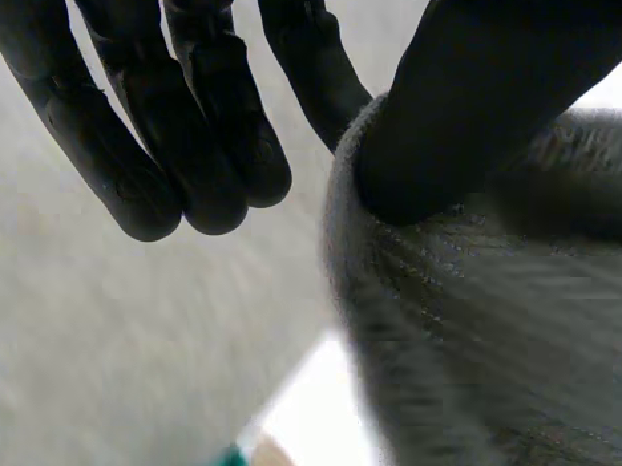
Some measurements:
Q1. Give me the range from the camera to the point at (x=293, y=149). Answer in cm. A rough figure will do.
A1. about 78 centimeters

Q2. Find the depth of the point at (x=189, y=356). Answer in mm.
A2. about 729 millimeters

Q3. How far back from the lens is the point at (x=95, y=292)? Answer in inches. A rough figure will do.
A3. about 26 inches

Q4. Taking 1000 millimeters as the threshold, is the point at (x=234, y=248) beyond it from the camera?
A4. no

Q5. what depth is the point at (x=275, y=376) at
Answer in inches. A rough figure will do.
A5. about 31 inches

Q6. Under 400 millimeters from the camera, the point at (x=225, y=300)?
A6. no

